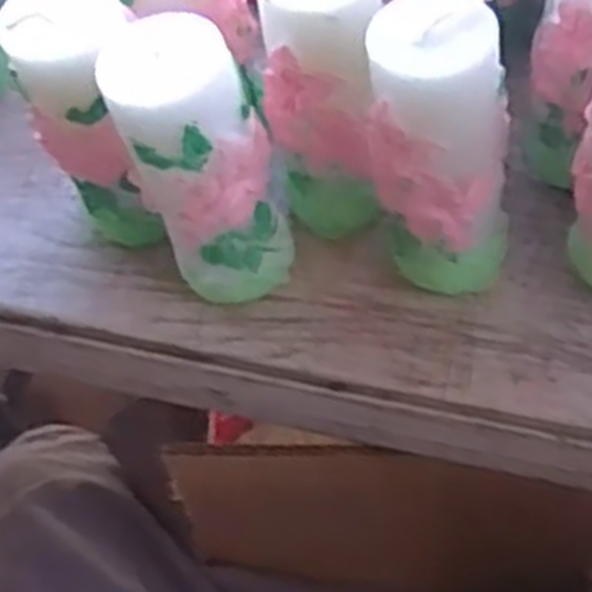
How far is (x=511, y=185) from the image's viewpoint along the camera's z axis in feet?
1.24

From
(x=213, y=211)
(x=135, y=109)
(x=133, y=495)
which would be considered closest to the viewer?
(x=135, y=109)

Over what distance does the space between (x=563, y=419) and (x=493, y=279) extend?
5.6cm

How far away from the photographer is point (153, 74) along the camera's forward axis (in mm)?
289

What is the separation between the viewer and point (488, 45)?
287mm

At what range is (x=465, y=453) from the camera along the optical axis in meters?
0.36

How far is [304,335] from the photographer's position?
363 mm

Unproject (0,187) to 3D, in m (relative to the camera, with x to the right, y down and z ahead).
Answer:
(-0.116, -0.043, 0.408)

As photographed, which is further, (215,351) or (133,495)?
(133,495)

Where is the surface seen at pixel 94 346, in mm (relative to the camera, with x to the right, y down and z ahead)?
(-75, 18, 387)

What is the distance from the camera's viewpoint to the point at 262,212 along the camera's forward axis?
0.34 metres

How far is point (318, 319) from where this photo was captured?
36.5 centimetres

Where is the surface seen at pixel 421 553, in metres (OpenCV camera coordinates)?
(0.065, 0.133, 0.539)

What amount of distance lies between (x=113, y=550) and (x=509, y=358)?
23.6 centimetres

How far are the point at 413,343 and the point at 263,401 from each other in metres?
0.06

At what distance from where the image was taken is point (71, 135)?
32.9 centimetres

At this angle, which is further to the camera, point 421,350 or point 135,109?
point 421,350

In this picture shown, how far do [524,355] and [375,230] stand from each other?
71 millimetres

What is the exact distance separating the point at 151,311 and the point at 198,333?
1.9 cm

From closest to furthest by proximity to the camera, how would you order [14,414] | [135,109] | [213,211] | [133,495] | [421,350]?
[135,109] → [213,211] → [421,350] → [133,495] → [14,414]

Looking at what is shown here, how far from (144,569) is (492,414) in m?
0.23

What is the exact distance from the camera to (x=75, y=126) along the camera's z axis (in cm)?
32.5

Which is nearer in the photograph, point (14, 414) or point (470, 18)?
point (470, 18)
